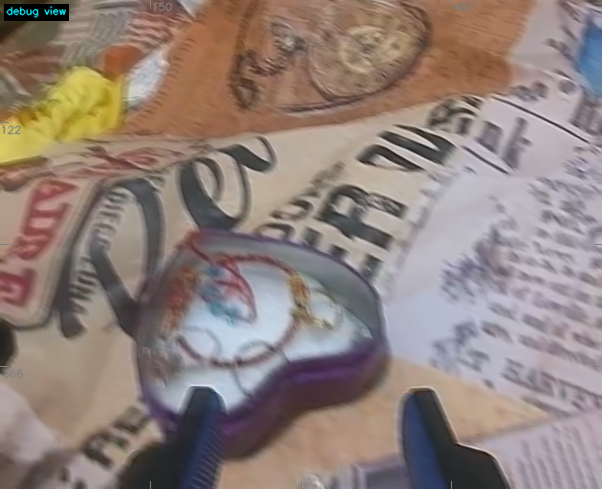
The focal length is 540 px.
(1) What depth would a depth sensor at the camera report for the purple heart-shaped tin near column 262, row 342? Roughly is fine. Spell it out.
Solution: Two hundred fourteen millimetres.
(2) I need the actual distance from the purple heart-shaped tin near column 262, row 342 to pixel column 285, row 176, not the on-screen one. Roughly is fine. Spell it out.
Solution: One hundred fifty-two millimetres.
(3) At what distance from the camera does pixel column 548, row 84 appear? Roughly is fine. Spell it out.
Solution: Three hundred eighty millimetres.
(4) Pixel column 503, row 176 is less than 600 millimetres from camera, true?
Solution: Yes.
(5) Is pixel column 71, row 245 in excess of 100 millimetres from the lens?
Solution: Yes.
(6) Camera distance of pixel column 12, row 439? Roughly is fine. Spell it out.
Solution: Two hundred fourteen millimetres.
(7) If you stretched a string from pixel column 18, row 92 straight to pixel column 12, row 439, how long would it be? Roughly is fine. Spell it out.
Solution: Eight hundred eighteen millimetres.
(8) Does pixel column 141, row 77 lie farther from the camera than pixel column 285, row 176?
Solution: Yes.
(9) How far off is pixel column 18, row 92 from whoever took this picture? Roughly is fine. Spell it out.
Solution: Eight hundred forty-eight millimetres.
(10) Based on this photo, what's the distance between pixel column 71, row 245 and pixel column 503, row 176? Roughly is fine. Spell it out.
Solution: Two hundred fifty millimetres.
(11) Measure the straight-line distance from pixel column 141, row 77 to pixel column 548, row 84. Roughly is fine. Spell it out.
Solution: Five hundred nine millimetres.
